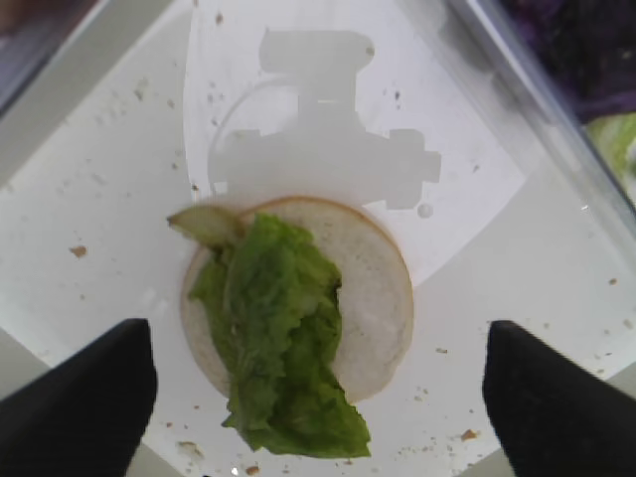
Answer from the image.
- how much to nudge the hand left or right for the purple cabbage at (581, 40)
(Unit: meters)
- Right by 0.082 m.
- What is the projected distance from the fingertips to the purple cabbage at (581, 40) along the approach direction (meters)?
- 0.064 m.
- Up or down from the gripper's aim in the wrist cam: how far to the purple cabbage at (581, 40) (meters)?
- Up by 0.071 m.
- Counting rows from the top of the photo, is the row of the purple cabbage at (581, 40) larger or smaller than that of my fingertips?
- Smaller.
